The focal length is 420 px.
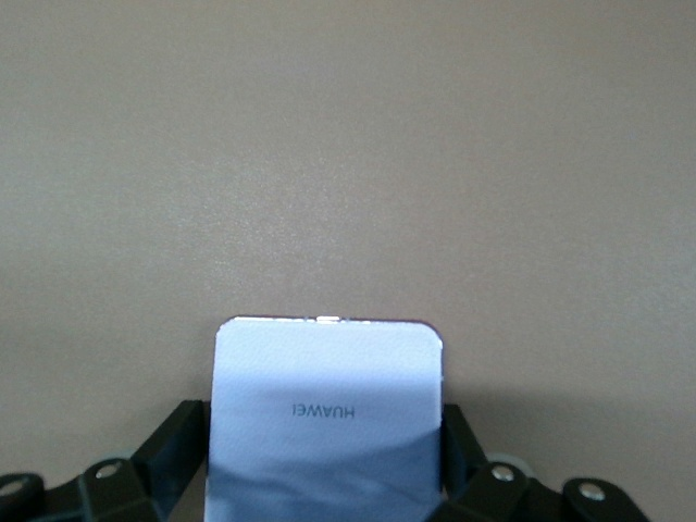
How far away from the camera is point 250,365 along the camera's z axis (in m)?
0.14

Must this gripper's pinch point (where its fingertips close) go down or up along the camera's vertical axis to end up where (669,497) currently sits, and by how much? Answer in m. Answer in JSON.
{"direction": "down", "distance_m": 0.023}

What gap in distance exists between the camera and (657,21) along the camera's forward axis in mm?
176

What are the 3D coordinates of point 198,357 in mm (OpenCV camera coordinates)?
(-57, 35, 156)

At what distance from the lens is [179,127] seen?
17.0cm

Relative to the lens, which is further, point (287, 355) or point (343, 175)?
point (343, 175)

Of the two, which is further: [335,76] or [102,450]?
[335,76]

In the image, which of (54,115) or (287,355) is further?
(54,115)

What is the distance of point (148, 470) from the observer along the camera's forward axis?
0.371 feet

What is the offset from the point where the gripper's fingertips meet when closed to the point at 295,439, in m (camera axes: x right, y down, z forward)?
(-0.007, -0.002, -0.028)

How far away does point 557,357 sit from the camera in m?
0.15

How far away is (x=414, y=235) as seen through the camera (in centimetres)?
16.3

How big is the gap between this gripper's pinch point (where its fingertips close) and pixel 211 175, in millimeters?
104

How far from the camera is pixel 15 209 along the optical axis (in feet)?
0.54

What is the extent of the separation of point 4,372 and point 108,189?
78 mm

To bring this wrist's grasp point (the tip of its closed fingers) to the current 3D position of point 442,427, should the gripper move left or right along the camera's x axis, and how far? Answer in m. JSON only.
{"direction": "right", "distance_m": 0.040}

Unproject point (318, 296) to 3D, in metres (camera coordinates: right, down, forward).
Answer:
(-0.012, 0.013, 0.160)

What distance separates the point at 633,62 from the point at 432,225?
110mm

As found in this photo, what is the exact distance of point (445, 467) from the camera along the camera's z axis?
0.439ft

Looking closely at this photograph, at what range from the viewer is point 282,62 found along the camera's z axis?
17.4 cm

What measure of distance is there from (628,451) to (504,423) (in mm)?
45

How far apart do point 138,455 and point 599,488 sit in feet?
0.39

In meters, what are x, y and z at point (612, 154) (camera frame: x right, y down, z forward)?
(0.105, -0.043, 0.167)

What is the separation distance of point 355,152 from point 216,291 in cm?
7.7

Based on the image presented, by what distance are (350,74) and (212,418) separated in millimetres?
141
